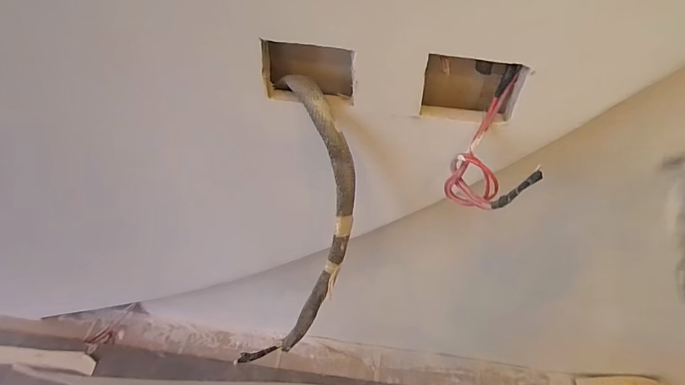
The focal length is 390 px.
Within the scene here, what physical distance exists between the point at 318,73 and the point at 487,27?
0.810 ft

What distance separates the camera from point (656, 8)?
0.41m

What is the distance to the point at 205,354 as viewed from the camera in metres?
0.80

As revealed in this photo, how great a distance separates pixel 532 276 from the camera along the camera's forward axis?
1.887 feet

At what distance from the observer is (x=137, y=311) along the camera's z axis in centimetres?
82.7

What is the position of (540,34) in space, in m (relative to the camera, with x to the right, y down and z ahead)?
(0.240, -0.191, 0.469)

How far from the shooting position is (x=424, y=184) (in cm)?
41.3

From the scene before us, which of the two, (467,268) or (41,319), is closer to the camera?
(467,268)

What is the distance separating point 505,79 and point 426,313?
1.542 feet

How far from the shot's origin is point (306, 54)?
13.98 inches

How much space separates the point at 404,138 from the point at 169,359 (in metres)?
0.70

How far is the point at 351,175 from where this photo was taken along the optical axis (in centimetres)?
35.8

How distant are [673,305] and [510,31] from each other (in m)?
0.65

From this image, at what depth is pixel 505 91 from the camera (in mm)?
328

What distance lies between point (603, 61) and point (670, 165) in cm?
20.5

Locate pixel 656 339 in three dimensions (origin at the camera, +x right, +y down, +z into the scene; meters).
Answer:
(0.617, 0.289, 0.762)

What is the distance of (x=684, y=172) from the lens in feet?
0.96

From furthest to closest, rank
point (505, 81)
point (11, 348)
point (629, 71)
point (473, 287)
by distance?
point (11, 348) → point (473, 287) → point (629, 71) → point (505, 81)

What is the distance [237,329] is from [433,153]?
0.63 metres

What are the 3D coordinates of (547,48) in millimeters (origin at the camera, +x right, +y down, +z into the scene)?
(248, -175, 471)

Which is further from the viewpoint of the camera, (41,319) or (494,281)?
(41,319)

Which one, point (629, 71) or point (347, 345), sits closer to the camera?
point (629, 71)

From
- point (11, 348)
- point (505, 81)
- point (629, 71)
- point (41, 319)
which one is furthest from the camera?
point (41, 319)
